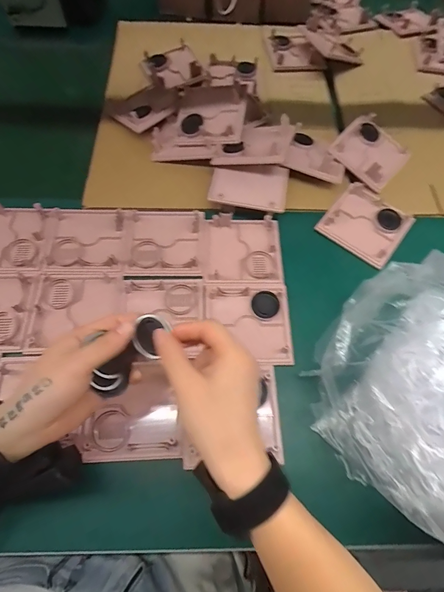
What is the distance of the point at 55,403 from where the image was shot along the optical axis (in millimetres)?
258

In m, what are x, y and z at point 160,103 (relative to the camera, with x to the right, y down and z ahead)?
(-0.105, -0.331, 0.576)

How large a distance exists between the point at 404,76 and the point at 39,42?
0.731 metres

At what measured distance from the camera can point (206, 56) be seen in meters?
0.691

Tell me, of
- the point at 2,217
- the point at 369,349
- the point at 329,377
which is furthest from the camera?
the point at 2,217

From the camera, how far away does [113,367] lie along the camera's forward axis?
29.3cm

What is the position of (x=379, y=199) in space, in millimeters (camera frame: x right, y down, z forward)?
(242, -148, 515)

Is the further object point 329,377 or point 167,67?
point 167,67

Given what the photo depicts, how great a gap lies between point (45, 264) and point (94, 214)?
0.328ft

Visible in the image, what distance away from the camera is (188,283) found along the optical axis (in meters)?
0.450

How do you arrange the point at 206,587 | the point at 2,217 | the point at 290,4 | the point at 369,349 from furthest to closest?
the point at 290,4 > the point at 2,217 > the point at 206,587 > the point at 369,349

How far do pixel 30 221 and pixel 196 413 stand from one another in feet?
1.356

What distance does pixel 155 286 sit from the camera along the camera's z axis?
1.464 feet

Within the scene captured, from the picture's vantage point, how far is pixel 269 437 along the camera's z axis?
35.6 cm

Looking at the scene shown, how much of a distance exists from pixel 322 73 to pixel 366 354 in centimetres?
59.2

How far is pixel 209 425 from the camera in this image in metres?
0.230

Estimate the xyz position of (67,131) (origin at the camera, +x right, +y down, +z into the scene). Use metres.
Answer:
(-0.316, -0.337, 0.688)

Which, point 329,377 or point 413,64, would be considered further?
point 413,64

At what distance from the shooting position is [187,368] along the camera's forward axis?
25.7 cm

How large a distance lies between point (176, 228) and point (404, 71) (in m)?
0.599

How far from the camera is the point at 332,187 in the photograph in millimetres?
526

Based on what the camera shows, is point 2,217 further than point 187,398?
Yes

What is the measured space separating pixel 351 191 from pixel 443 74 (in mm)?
396
